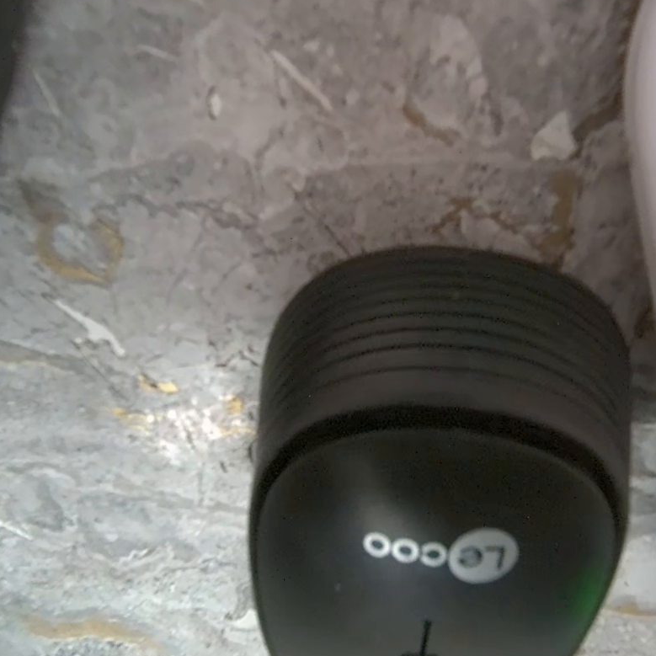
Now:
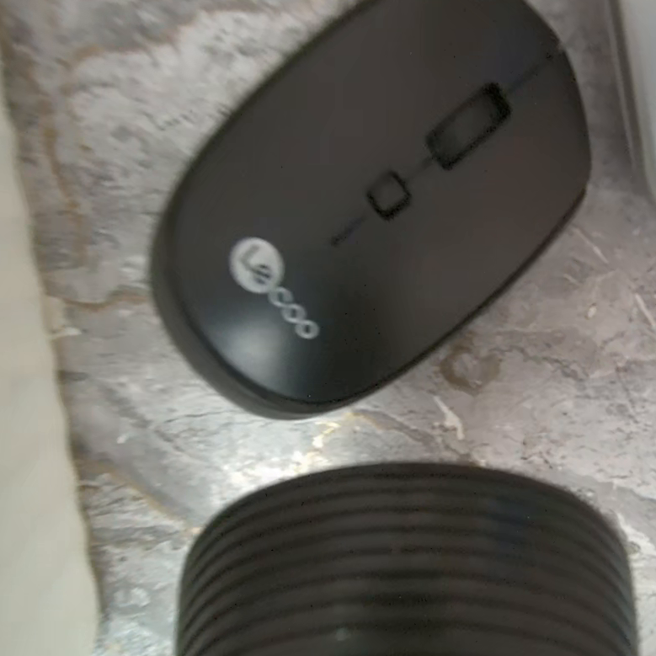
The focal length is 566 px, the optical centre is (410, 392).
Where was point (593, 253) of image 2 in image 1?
out of view
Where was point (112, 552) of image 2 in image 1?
out of view
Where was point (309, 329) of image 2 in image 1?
out of view
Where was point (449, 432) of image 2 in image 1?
[101, 349]
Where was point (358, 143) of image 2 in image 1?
out of view
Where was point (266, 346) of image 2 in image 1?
out of view
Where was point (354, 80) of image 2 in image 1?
out of view
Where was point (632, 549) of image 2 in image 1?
hidden
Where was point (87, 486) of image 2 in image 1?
out of view
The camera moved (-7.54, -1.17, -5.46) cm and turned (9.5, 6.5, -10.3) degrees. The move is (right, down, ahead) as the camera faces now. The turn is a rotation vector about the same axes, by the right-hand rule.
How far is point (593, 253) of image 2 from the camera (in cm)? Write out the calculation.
In image 1: out of view, so can't triangulate
Estimated depth: about 13.4 cm
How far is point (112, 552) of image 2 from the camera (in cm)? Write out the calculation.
In image 1: out of view, so can't triangulate
Estimated depth: about 16.3 cm
